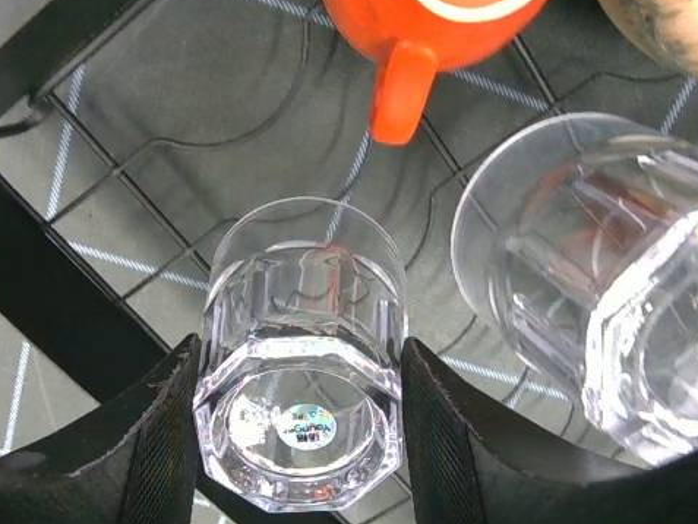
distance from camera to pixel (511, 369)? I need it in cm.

25.2

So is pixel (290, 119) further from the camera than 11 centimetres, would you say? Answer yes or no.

Yes

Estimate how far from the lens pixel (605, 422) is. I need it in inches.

5.1

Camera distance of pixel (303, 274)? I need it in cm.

14.0

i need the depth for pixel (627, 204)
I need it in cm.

13.5

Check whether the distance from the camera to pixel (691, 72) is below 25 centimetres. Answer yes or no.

Yes

